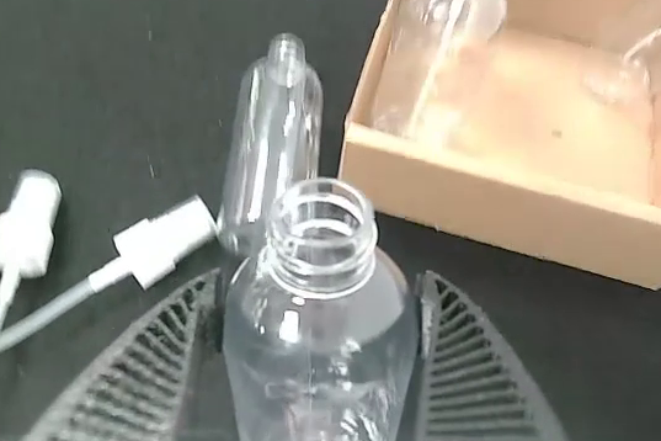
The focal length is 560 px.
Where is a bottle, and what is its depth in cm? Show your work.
Location: (447, 21)
Edge pixels: (398, 9), (488, 39)
Size in pixels = sqrt((488 - 398)^2 + (39 - 9)^2) = 95 px
Actual size: about 3.9 cm
Distance from the camera = focal length * actual size / size in pixels = 560 * 3.9 / 95 = 23.0 cm
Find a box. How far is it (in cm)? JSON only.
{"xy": [624, 159], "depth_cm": 29.3}
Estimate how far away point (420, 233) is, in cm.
26.6
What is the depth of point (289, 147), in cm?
25.9
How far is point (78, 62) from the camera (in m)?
0.318
